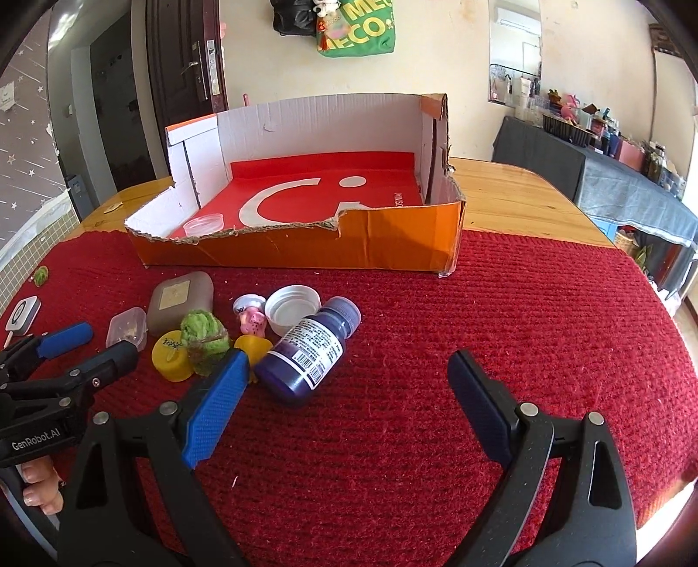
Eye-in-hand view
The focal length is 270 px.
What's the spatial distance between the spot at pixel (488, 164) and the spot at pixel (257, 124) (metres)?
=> 0.396 m
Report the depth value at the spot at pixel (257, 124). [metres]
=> 0.306 m
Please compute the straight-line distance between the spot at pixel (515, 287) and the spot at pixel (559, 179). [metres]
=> 0.844 m
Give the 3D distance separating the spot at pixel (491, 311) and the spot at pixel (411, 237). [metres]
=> 0.071 m
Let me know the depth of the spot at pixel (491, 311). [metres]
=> 0.153 m
